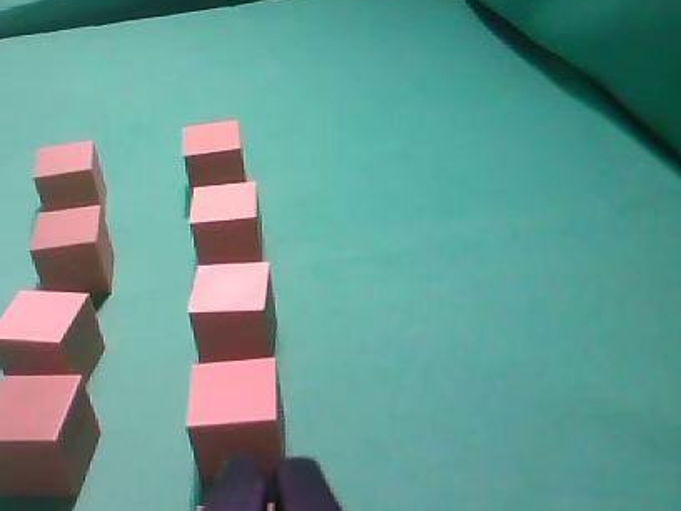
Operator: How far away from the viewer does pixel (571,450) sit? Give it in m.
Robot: 0.278 m.
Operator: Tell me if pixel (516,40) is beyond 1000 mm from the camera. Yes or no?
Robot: No.
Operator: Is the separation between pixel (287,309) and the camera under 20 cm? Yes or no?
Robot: No.
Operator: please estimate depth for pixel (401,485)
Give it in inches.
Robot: 10.4 in.
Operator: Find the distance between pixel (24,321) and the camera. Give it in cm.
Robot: 30.7 cm.
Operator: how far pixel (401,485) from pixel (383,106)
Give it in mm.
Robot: 284 mm.
